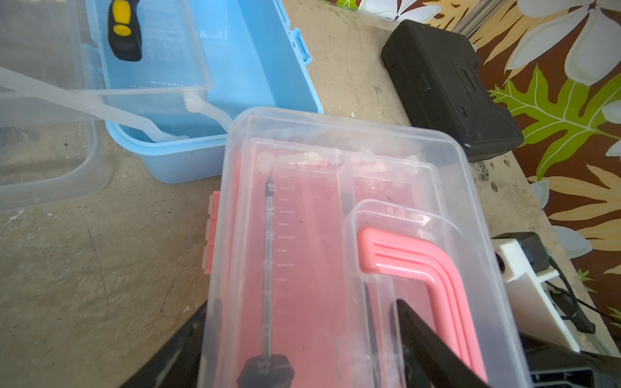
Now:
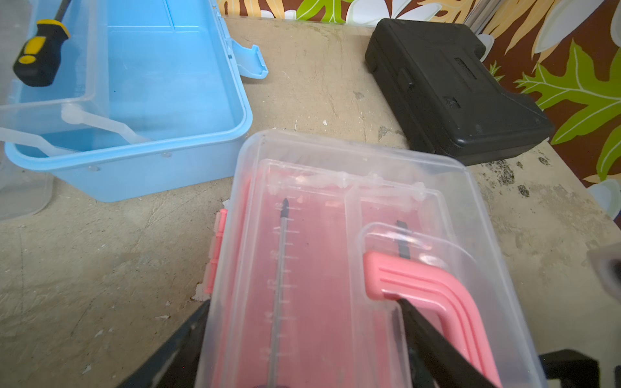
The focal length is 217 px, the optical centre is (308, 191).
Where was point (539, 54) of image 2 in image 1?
[510, 71]
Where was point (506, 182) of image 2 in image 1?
[483, 179]
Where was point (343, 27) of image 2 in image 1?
[359, 15]
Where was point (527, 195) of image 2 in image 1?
[496, 190]
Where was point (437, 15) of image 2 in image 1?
[435, 17]
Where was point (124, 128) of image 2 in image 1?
[225, 116]
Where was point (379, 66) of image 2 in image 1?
[397, 64]
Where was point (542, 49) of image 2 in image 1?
[513, 67]
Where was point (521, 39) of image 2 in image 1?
[498, 55]
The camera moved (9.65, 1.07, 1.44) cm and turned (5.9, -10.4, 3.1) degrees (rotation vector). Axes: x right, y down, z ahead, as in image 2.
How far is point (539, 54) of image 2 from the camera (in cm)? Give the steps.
Same point in image 1: (510, 71)
Lens distortion: small, but non-square pixels can throw off triangulation
Depth ≈ 45.7 cm
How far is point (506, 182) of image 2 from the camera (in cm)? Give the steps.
Same point in image 1: (483, 179)
Lens distortion: small
With the camera's turn undone = (483, 179) rotated by (-5.9, 10.4, -3.1) degrees = (559, 189)
Shift in x = 559 − 506 = 53 px
Pixels from centre = 559 − 308 = 251 px
Depth = (focal length × move right − pixels from centre × move ahead) / shift = (217 × 9.65 − 251 × 1.44) / 53 = (2094.05 − 361.44) / 53 = 1732.61 / 53 = 32.7 cm
